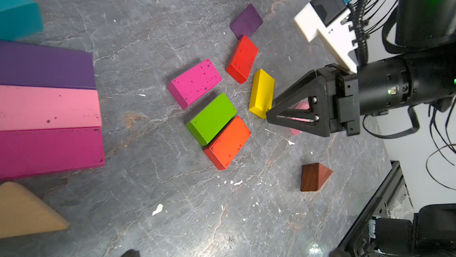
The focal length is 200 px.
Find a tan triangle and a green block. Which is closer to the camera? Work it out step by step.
Tan triangle: pixel (10, 214), depth ≈ 11.2 cm
Green block: pixel (211, 119), depth ≈ 22.1 cm
Depths: 11.2 < 22.1
Answer: tan triangle
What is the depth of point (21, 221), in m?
0.11
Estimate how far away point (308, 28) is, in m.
0.21
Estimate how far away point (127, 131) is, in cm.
18.3
